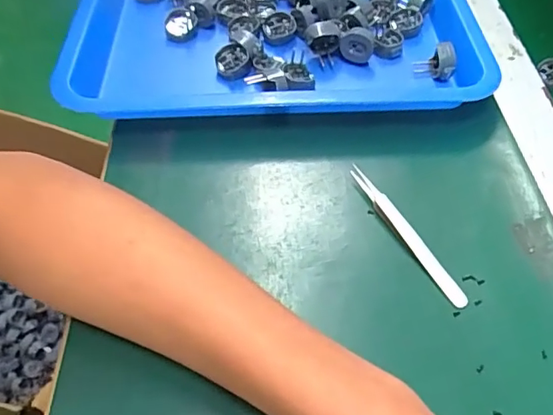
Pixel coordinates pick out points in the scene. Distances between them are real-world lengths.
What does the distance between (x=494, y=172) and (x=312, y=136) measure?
0.133 meters

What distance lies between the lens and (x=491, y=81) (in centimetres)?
37.1

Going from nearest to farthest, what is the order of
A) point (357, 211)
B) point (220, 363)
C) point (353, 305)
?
point (220, 363) → point (353, 305) → point (357, 211)

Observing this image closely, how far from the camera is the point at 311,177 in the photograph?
359 millimetres

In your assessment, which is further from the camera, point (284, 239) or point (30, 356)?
point (30, 356)

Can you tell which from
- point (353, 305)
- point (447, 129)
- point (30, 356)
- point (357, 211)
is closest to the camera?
point (353, 305)

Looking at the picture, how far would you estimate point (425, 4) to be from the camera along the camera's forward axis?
18.08 inches

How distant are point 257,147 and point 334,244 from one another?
0.337ft

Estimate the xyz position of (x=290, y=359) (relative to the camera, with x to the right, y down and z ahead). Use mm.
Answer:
(6, 64, 223)

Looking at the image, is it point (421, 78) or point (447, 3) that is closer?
point (421, 78)

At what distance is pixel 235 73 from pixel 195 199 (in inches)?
4.87

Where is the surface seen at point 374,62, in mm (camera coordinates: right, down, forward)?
(83, -122, 429)

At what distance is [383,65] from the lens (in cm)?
43.1

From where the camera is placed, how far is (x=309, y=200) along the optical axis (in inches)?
13.63

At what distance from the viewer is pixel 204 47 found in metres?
0.446

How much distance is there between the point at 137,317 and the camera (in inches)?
10.06

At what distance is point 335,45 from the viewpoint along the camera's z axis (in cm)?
42.8

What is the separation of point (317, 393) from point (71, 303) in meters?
0.137

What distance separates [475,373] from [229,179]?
0.634 feet

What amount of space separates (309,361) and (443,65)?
0.931ft

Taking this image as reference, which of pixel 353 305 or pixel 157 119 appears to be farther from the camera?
pixel 157 119

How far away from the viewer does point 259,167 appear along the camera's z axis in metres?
0.367

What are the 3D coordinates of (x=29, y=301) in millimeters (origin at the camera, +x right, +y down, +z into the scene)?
(-394, 150, 865)
